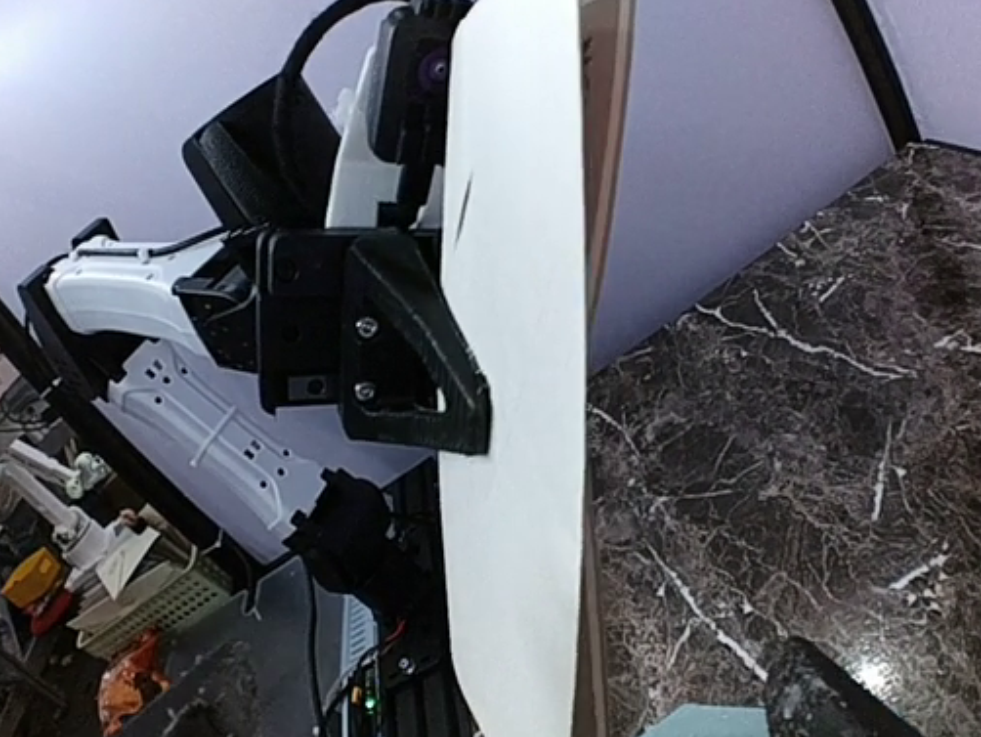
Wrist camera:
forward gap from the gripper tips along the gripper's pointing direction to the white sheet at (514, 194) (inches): 3.0
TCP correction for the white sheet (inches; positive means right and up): 0.0, 2.2
